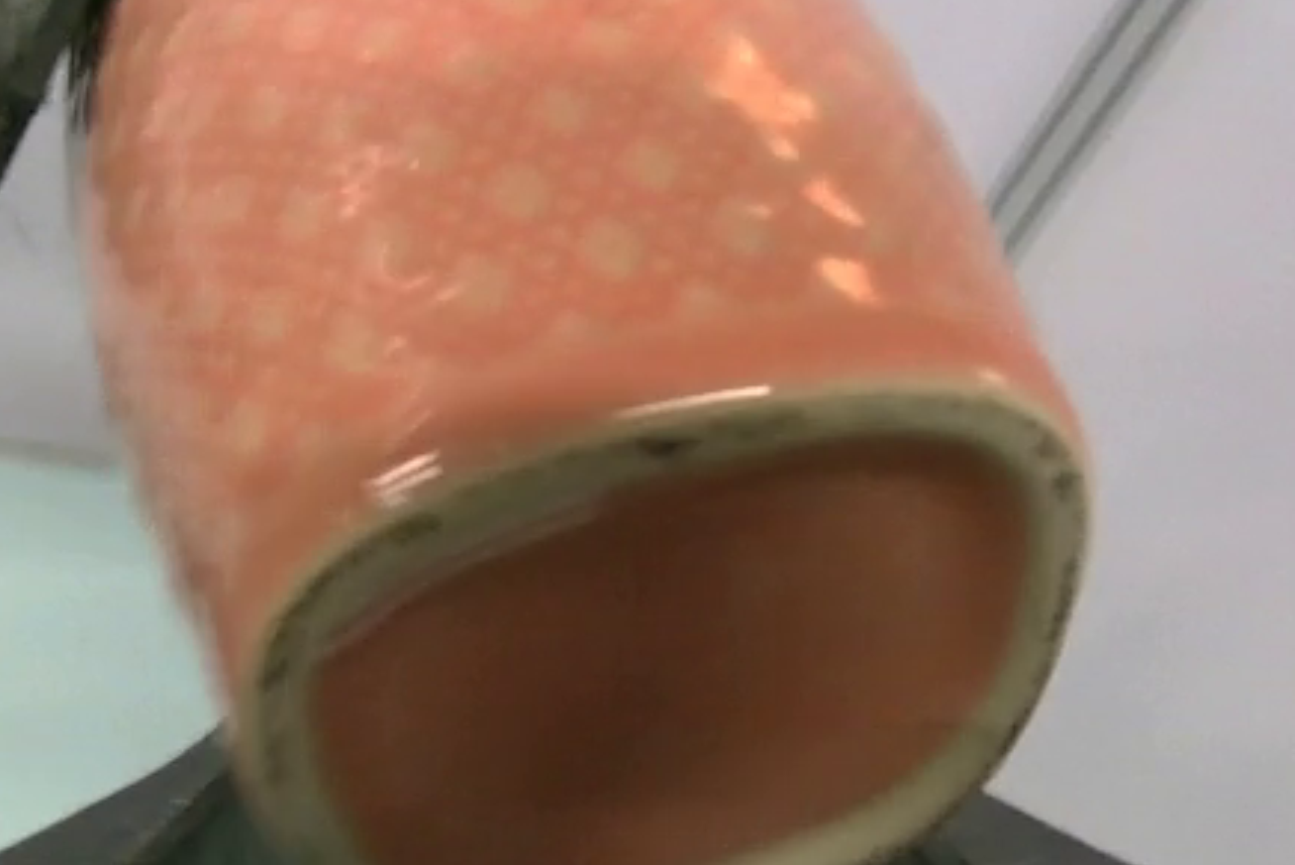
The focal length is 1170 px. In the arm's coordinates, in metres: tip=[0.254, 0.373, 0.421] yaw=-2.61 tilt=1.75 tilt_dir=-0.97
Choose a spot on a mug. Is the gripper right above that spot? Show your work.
Mug: at (539, 295)
Going straight down, the gripper lands: below the image
Offset right in the image ≈ -0.030 m
Offset up in the image ≈ -0.054 m, after correcting for the viewing angle (in raw pixels, the point is above the landing spot)
Image right, in the arm's axes = (cos(yaw), sin(yaw)) = (cos(-2.61), sin(-2.61)) = (-0.862, -0.507)
Image up, in the arm's axes = (-sin(yaw), cos(yaw)) = (0.507, -0.862)
Move = offset right * image right + offset up * image up = -0.030 * (-0.862, -0.507) + (-0.054) * (0.507, -0.862) = (-0.002, 0.062) m
Target = tip + move = (0.254, 0.373) + (-0.002, 0.062) = (0.252, 0.435) m
Distance to move = sqrt((-0.002)^2 + 0.062^2) = 0.062 m
Lined up (within 0.02 m)? 0.062 >= 0.02, so no
